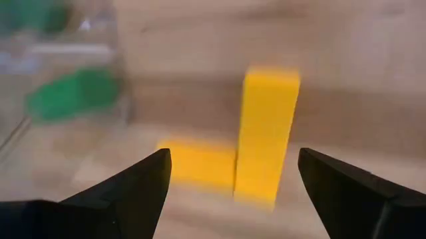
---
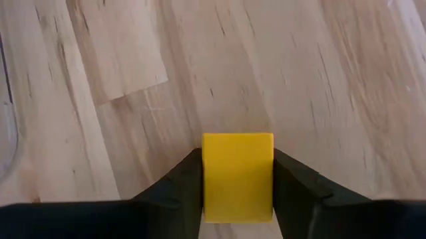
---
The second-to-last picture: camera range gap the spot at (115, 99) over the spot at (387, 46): 0.067 m
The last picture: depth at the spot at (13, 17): 0.121 m
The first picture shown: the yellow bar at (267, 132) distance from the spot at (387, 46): 0.075 m
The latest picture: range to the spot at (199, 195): 0.086 m
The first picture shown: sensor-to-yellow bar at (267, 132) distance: 0.131 m
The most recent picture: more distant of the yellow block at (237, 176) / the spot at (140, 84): the spot at (140, 84)
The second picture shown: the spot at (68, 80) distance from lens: 0.116 m
